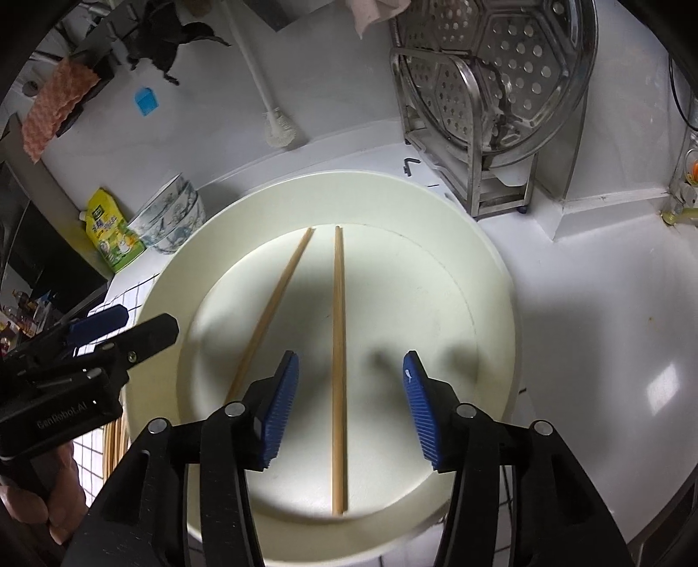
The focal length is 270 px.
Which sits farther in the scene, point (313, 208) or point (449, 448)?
point (313, 208)

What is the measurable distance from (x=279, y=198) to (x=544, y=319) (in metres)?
0.262

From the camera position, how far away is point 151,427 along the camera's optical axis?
6.1 cm

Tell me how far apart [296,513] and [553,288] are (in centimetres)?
27.0

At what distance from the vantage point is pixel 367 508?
0.125m

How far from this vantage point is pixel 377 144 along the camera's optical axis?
379 millimetres

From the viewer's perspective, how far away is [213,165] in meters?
0.367

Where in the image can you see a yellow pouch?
(111,231)

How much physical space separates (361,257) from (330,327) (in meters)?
0.068

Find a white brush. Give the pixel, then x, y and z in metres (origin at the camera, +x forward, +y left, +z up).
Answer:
(279, 127), at (0.326, 0.103, 0.250)

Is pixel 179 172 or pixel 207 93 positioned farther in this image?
pixel 179 172

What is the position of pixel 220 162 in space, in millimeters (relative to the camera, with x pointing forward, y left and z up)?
(365, 214, 224)

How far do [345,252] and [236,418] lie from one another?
0.609 ft

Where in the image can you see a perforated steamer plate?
(502, 79)

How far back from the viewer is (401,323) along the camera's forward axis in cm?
18.9

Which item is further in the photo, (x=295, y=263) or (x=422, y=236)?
(x=295, y=263)

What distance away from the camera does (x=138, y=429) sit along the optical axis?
13.4 cm

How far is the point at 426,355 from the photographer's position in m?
0.172

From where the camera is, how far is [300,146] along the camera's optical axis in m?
0.370

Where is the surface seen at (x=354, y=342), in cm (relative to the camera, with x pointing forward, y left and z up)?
(19.0, -0.3, -3.2)

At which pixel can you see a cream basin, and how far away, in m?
(493, 279), 0.137 m
